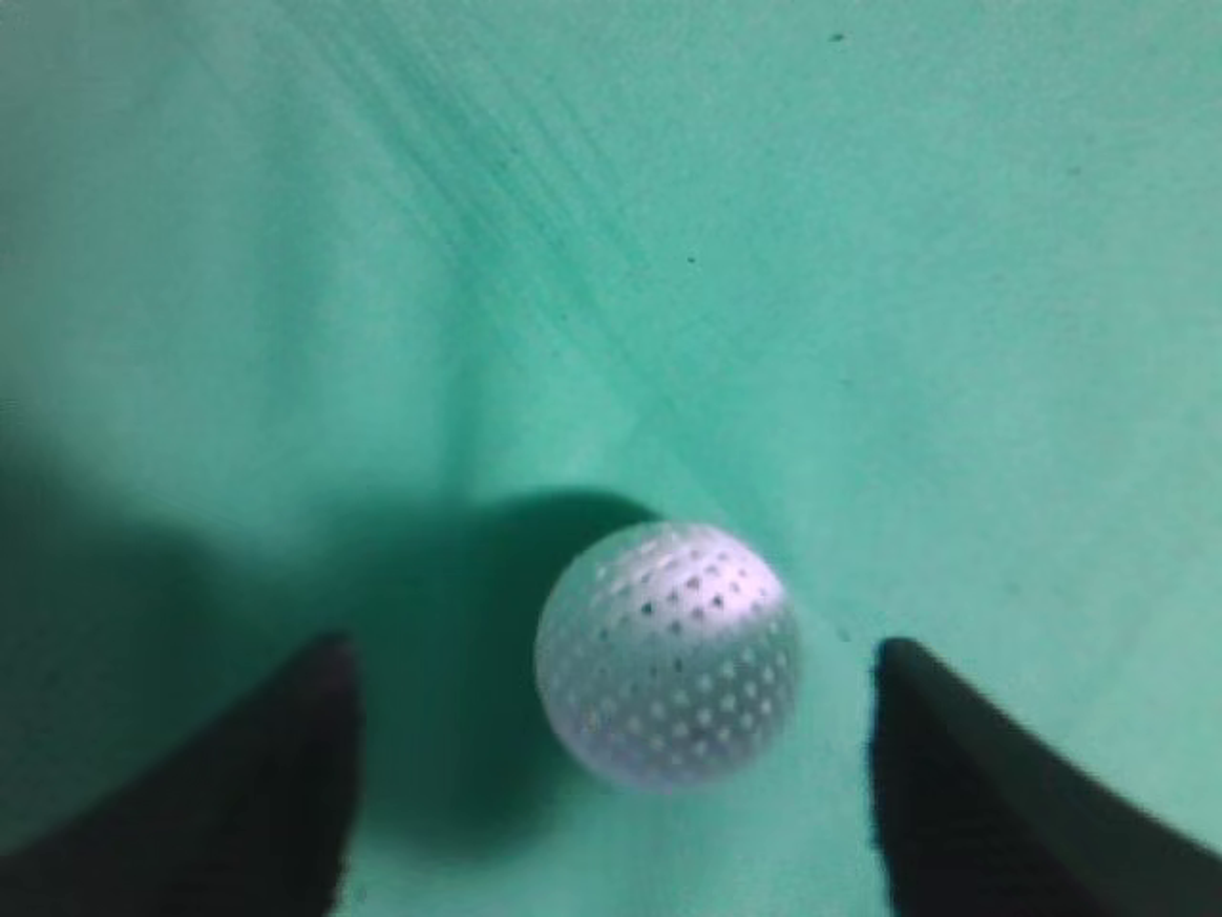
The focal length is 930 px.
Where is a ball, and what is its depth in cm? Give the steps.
Location: (669, 660)
Edges: (667, 522), (667, 789)
Size in the image = 789 − 522 = 267 px
Actual size ≈ 3.9 cm
Distance = focal length × actual size ÷ size in the image = 930 × 3.9 ÷ 267 = 13.6 cm
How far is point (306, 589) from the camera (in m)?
0.176
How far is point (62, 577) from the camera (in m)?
0.180
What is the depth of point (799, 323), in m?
0.170
